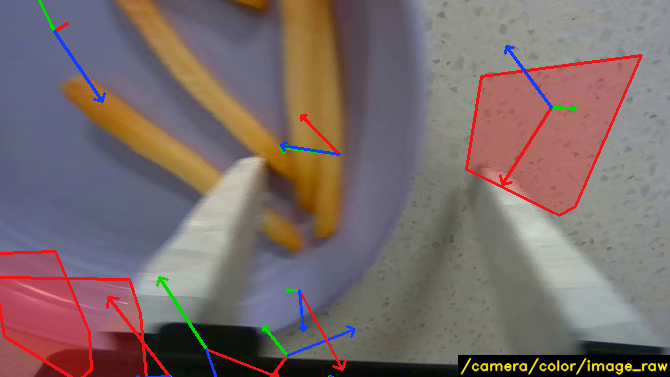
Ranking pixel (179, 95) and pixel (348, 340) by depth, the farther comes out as pixel (348, 340).
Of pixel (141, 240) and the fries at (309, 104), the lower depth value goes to the fries at (309, 104).
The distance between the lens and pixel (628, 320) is 71 mm.
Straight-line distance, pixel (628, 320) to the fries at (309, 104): 106 mm.
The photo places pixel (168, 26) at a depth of 119 mm.
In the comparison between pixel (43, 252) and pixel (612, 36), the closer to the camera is pixel (612, 36).
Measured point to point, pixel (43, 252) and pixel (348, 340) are 156 mm apart.
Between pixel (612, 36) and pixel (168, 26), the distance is 152 mm.
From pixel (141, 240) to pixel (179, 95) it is 74 mm.
